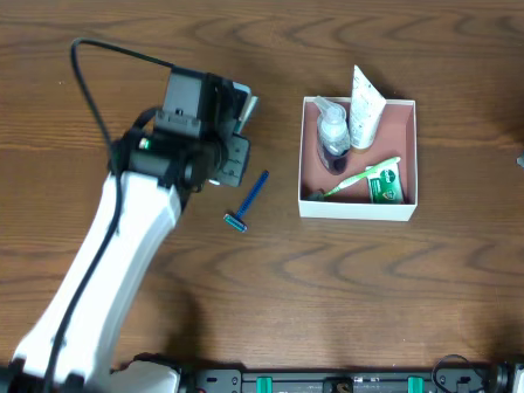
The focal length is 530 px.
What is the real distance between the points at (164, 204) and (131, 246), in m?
0.050
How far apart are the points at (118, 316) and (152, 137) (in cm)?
17.4
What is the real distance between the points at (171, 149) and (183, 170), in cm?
2.4
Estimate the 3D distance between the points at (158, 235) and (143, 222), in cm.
3.2
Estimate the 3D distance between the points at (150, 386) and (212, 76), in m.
0.358
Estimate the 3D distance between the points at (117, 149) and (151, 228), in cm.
9.7
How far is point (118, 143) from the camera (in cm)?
53.0
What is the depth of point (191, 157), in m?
0.528
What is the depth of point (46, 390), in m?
0.456
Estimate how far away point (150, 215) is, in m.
0.482
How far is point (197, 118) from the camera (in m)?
0.574
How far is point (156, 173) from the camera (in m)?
0.502
